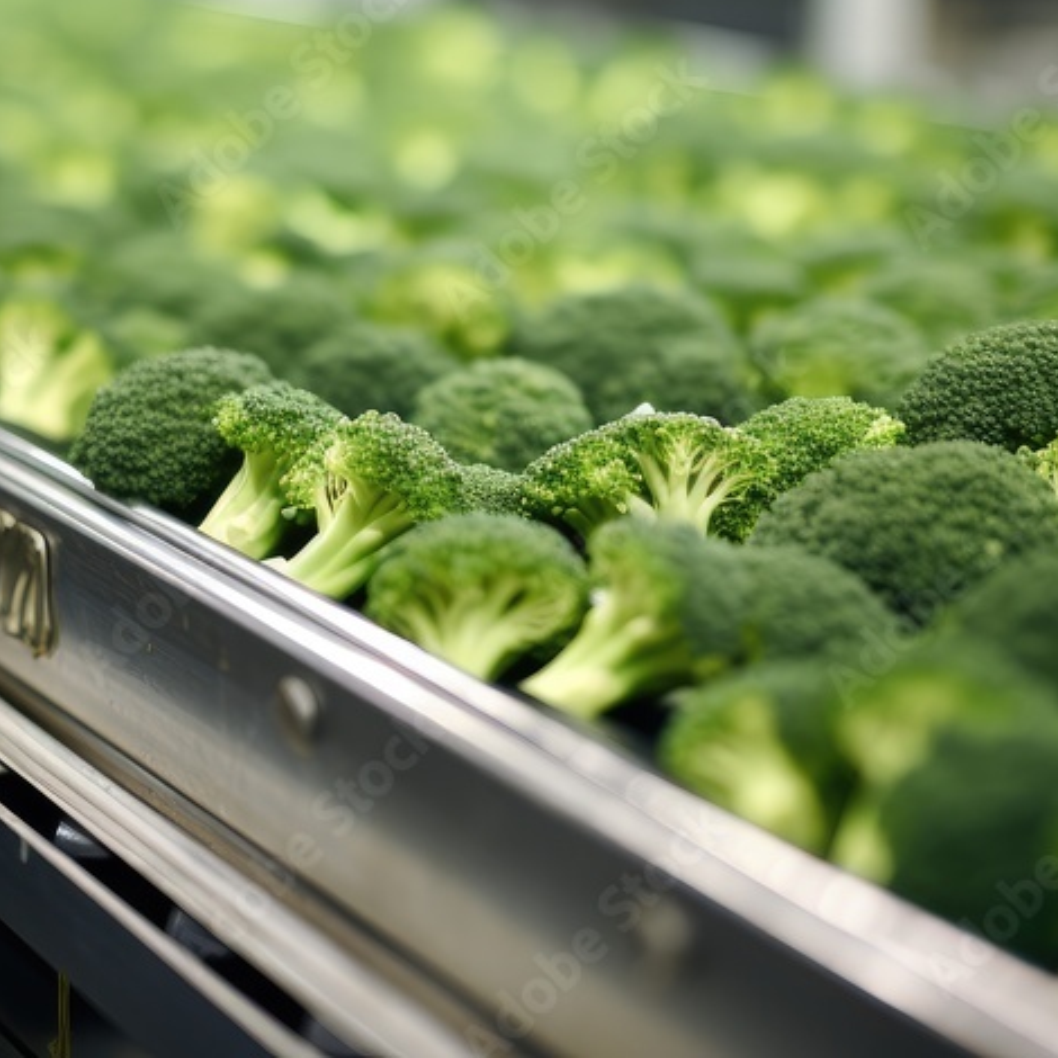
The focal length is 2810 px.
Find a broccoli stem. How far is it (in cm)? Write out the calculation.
Position in the image: (608, 660)
Endpoints: (527, 694), (674, 635)
Span in the image = sqrt((674 - 527)^2 + (694 - 635)^2) = 158 px
True span ≈ 4.5 cm
Depth = focal length * true span / span in the image = 2810 * 4.5 / 158 = 80.0 cm
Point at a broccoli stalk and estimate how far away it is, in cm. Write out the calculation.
Position in the image: (478, 590)
Endpoints: (365, 593), (581, 588)
Span in the image = sqrt((581 - 365)^2 + (593 - 588)^2) = 216 px
True span ≈ 6.5 cm
Depth = focal length * true span / span in the image = 2810 * 6.5 / 216 = 84.6 cm
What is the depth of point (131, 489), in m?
0.955
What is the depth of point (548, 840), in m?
0.715
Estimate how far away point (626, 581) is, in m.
0.807
